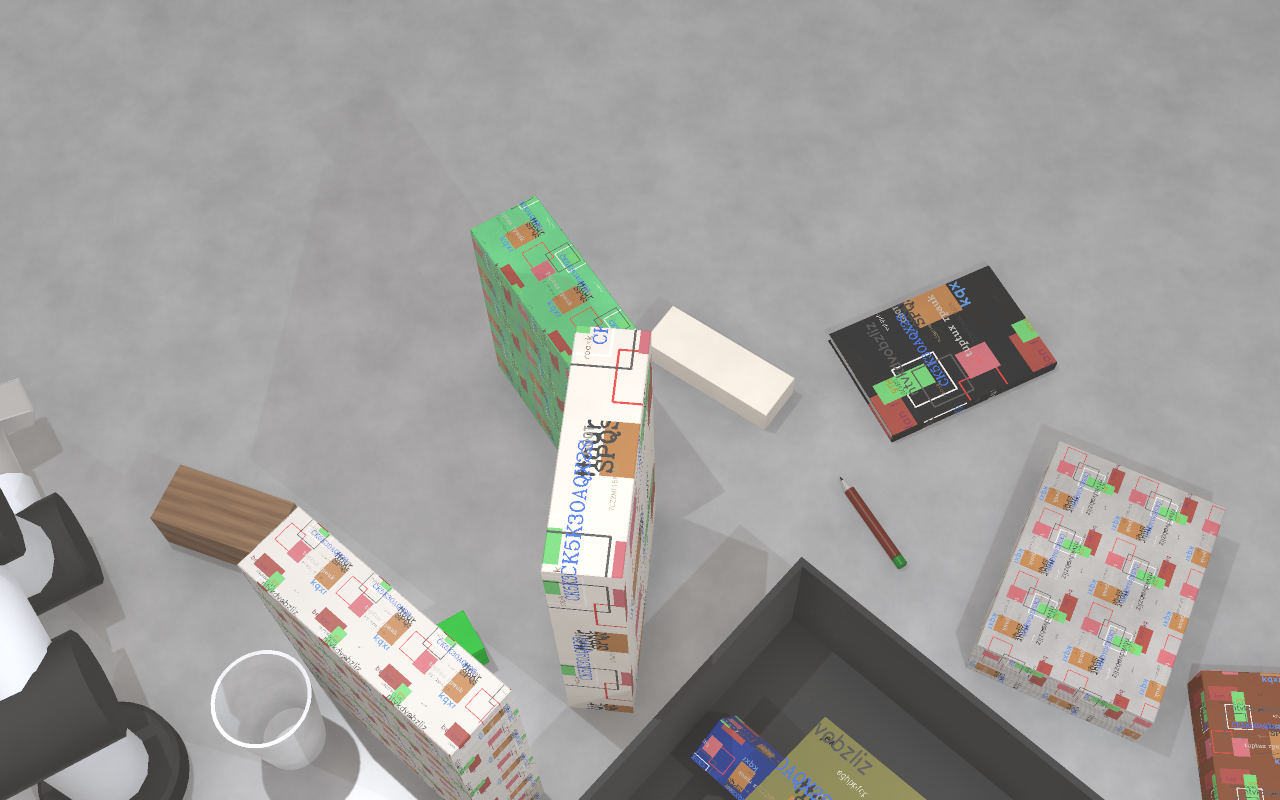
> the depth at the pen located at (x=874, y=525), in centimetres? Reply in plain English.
The pen located at (x=874, y=525) sits about 129.3 cm away.
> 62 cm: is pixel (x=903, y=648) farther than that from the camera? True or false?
true
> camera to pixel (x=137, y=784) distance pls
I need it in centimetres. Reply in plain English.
Approximately 116.5 cm.
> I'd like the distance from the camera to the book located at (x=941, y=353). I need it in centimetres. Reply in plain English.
I'd say 136.9 cm.
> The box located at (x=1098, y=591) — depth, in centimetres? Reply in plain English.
120.9 cm, roughly.
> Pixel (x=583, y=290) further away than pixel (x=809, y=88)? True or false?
false
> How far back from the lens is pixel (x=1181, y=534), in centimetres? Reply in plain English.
That's 123.1 cm.
